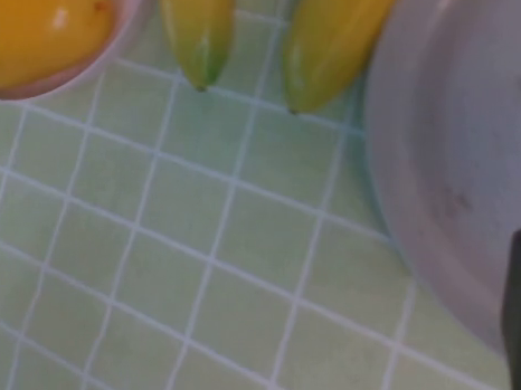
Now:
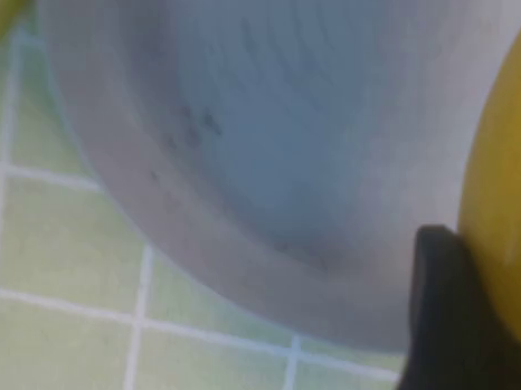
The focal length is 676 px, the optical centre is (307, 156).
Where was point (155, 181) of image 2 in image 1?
[422, 234]
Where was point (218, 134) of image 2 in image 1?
[469, 209]
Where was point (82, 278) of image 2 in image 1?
[359, 299]
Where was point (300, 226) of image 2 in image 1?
hidden
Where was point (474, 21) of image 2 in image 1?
out of view
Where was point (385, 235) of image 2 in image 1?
out of view
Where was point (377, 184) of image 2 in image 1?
out of view
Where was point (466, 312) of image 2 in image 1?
on the gripper
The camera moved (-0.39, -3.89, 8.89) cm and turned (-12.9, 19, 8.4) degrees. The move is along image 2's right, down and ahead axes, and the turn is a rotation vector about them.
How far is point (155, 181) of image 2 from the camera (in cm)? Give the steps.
Match in image 1: (422, 234)
Lens distortion: small
With the camera's turn undone = (422, 234) rotated by (12.9, -19, -8.4) degrees = (194, 79)
Parallax in y = 79 − 181 = -102 px
Pixels from centre = 79 − 156 = -77 px
Depth = (focal length × move down − pixels from centre × move ahead) ÷ parallax = (676 × (-3.89) − (-77) × 8.89) ÷ (-102) = (-2629.64 − (-684.53)) ÷ (-102) = -1945.11 ÷ (-102) = 19.1 cm
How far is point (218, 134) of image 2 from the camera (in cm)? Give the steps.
Match in image 1: (469, 209)
Lens distortion: small
With the camera's turn undone = (469, 209) rotated by (12.9, -19, -8.4) degrees = (237, 48)
Parallax in y = 48 − 134 = -86 px
Pixels from centre = 48 − 156 = -108 px
Depth = (focal length × move down − pixels from centre × move ahead) ÷ parallax = (676 × (-3.89) − (-108) × 8.89) ÷ (-86) = (-2629.64 − (-960.12)) ÷ (-86) = -1669.52 ÷ (-86) = 19.4 cm
